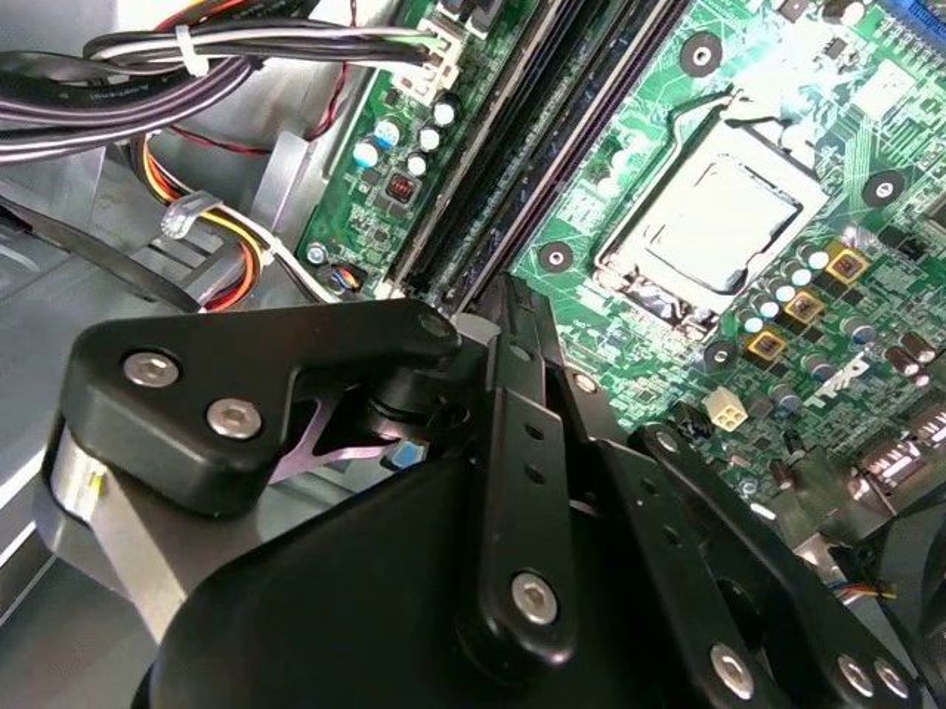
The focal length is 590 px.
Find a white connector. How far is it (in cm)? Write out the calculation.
Pixel: (725, 406)
Endpoints: (713, 391), (737, 427)
Size in the image = √((737 - 713)² + (427 - 391)²) = 43 px
Physical size ≈ 1.6 cm
Depth = focal length · physical size / size in the image = 590 · 1.6 / 43 = 22.0 cm
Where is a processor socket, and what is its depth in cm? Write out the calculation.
Pixel: (730, 200)
Endpoints: (638, 303), (776, 148)
Size in the image = √((776 - 638)² + (303 - 148)²) = 208 px
Physical size ≈ 6.5 cm
Depth = focal length · physical size / size in the image = 590 · 6.5 / 208 = 18.4 cm
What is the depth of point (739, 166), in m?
0.183
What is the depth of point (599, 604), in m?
0.076
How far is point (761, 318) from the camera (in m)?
0.211
